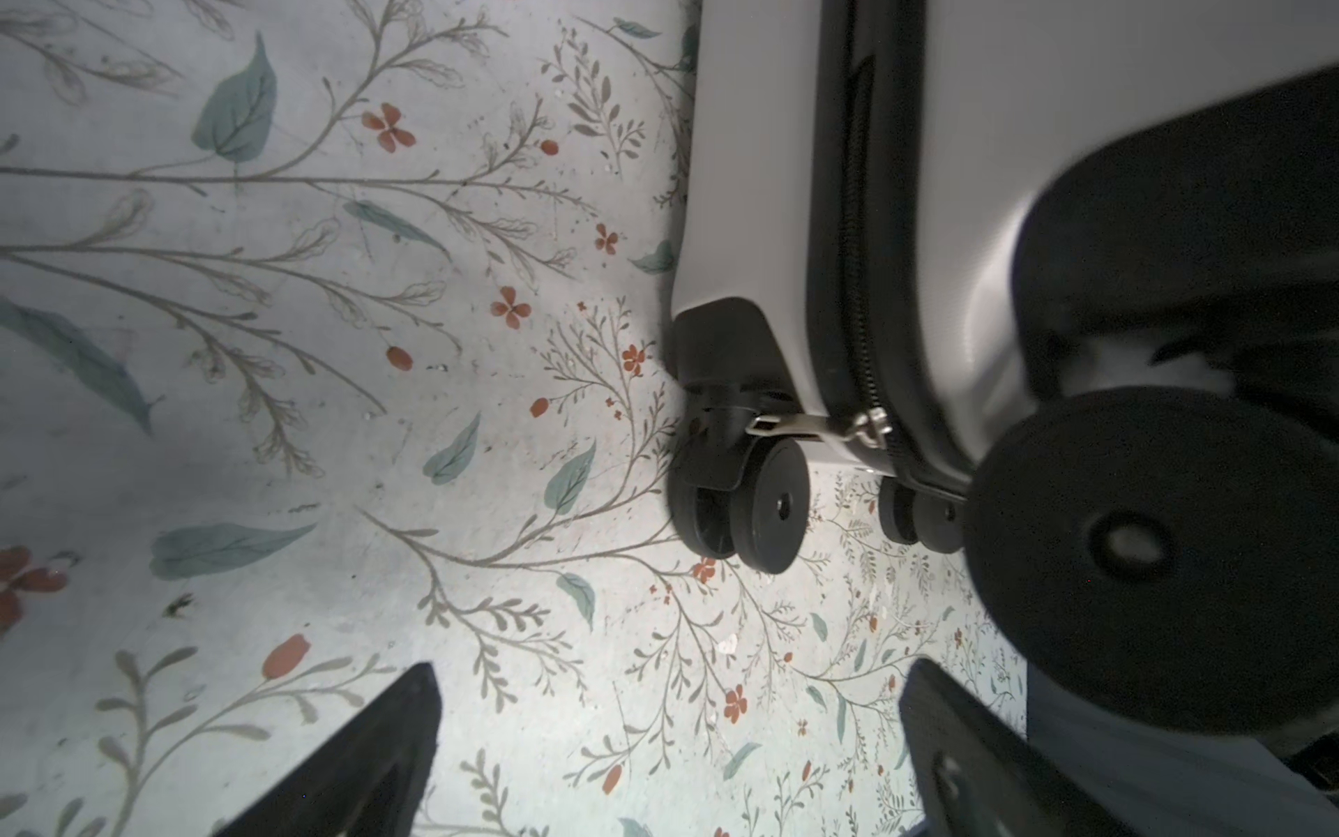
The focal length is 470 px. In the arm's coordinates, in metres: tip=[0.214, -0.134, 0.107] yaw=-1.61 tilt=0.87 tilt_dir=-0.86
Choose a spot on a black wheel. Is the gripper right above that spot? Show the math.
Black wheel: pixel (1151, 521)
Where the gripper would land: (485, 592)
Offset right in the picture ≈ 0.056 m
Offset up in the picture ≈ 0.032 m
Picture right, in the arm's axes = (cos(yaw), sin(yaw)) = (cos(-1.61), sin(-1.61)) = (-0.039, -0.999)
Picture up, in the arm's axes = (-sin(yaw), cos(yaw)) = (0.999, -0.039)
Move = offset right · picture right + offset up · picture up = 0.056 · (-0.039, -0.999) + 0.032 · (0.999, -0.039) = (0.030, -0.057) m
Target = tip + move = (0.214, -0.134) + (0.030, -0.057) = (0.244, -0.191) m
Length of the move = √(0.030² + (-0.057)²) = 0.064 m
Lined up (within 0.02 m)? 0.064 ≥ 0.02, so no
